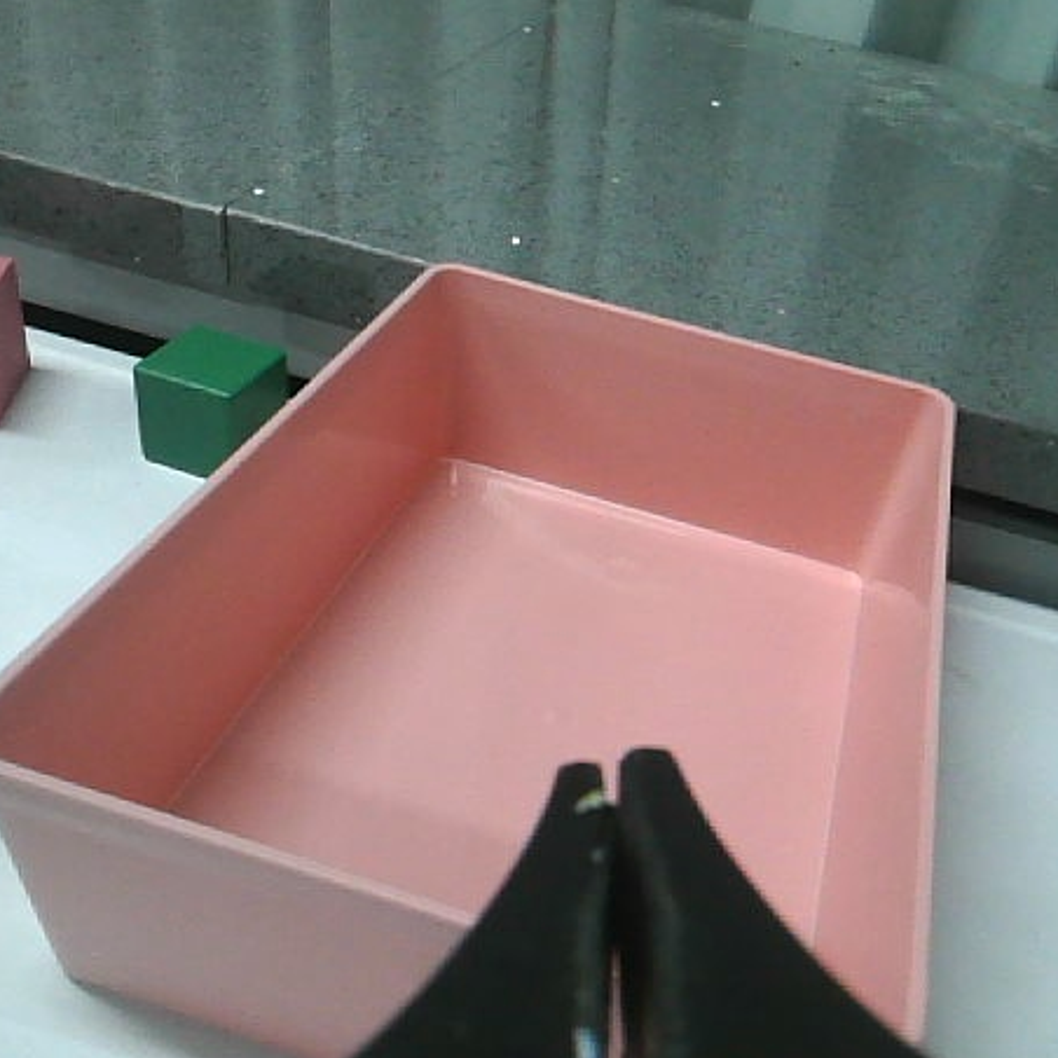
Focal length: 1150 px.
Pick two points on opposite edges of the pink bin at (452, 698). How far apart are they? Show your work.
Real span ≈ 25.3 cm
Edge pixels: (23, 654), (937, 695)
Span in pixels = √((937 - 23)² + (695 - 654)²) = 915 px
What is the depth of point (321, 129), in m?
0.649
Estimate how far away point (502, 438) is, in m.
0.555
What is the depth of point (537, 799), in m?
0.408
